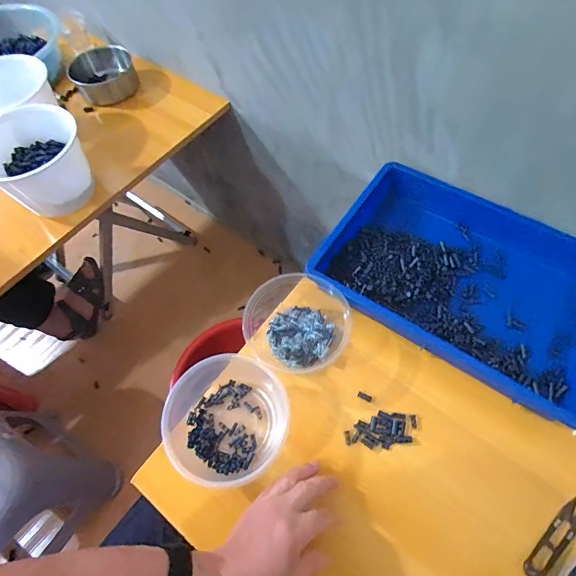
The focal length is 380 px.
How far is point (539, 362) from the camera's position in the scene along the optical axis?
48.9cm

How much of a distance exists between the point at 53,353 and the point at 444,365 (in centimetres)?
116.5

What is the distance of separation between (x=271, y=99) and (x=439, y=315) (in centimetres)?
52.1

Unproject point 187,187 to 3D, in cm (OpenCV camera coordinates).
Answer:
(-35.3, -35.3, 133.7)

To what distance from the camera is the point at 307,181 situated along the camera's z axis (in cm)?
84.7

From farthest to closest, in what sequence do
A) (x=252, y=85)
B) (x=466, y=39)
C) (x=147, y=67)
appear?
(x=147, y=67) → (x=252, y=85) → (x=466, y=39)

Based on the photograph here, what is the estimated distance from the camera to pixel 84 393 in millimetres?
1057

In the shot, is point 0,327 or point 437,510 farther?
point 0,327

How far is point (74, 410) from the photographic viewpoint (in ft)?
3.401

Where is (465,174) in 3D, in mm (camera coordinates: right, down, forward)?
(264, -169, 567)

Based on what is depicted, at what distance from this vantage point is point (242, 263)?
1214 millimetres

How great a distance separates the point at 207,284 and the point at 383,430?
844 millimetres

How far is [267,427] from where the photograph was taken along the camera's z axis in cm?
47.9

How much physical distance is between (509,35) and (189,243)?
1027 mm

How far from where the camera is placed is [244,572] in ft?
1.105

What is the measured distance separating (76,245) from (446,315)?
115.8 cm

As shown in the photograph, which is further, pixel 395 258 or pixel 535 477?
pixel 395 258

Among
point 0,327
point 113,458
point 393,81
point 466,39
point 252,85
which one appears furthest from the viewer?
point 0,327

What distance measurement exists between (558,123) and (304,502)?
534mm

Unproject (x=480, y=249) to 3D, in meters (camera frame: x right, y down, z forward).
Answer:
(0.291, -0.058, 0.577)

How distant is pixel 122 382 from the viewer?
1.041 m

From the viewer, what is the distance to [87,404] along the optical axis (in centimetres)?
104.0

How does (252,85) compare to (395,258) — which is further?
(252,85)
